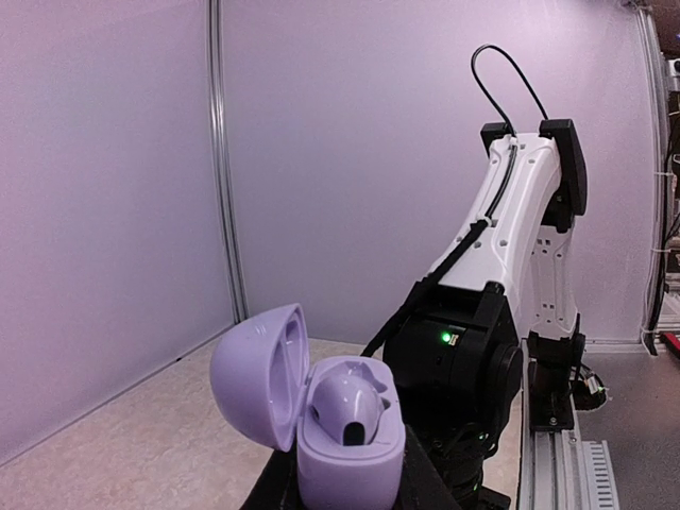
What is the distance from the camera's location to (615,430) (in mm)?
406

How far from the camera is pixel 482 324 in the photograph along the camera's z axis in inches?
7.92

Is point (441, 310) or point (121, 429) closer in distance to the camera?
point (441, 310)

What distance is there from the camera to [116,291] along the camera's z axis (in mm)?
667

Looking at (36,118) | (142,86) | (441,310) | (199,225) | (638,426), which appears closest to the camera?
(441,310)

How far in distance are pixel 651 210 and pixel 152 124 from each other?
42.26 inches

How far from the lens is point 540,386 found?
1.697 ft

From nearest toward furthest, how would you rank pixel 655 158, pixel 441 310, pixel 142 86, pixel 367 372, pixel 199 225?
pixel 367 372 → pixel 441 310 → pixel 655 158 → pixel 142 86 → pixel 199 225

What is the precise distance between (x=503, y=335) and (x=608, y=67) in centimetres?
68.4

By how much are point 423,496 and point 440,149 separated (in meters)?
0.738

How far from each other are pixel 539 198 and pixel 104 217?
0.724m

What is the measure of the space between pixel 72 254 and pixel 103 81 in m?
0.351

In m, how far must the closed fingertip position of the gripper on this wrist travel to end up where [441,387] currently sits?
0.127

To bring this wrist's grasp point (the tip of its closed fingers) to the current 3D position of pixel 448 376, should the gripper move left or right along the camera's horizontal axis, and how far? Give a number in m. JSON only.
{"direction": "right", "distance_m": 0.060}

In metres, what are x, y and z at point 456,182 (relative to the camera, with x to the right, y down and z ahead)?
(0.233, -0.149, 0.727)

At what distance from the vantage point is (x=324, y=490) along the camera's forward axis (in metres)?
0.061

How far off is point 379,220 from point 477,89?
34.8 cm

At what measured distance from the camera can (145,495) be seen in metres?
0.380

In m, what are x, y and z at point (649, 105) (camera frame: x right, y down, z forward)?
(0.607, -0.296, 0.520)

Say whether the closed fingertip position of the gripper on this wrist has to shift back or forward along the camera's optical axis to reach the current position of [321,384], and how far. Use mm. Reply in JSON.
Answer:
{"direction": "back", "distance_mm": 23}

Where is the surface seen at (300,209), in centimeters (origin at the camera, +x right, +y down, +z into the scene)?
(-9.8, -11.0, 88.5)

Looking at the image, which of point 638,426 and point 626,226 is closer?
point 638,426

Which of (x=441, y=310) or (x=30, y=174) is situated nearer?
(x=441, y=310)

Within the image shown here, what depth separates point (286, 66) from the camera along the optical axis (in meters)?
0.813

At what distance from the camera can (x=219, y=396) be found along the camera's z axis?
0.066m

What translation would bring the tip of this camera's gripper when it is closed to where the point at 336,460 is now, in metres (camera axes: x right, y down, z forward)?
(-0.002, -0.014, -0.034)

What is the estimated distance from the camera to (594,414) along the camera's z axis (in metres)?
0.454
